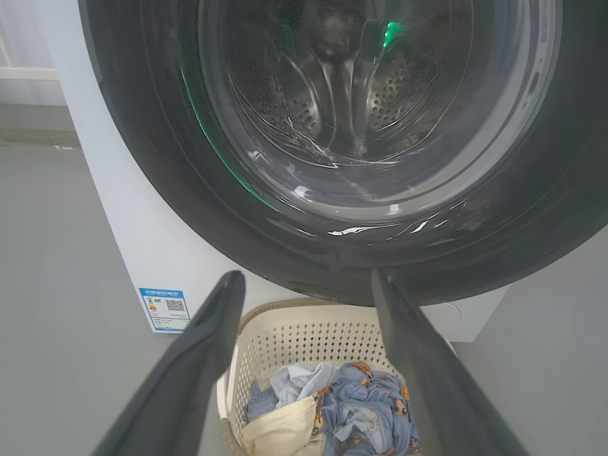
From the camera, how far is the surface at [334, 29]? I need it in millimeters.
328 mm
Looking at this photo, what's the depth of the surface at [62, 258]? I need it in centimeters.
70 cm
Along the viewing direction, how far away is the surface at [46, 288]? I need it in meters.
0.63 m
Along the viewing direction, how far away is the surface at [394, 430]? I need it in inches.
16 in
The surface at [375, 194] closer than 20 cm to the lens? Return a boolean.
false
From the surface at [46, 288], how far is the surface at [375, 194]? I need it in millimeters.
650 mm
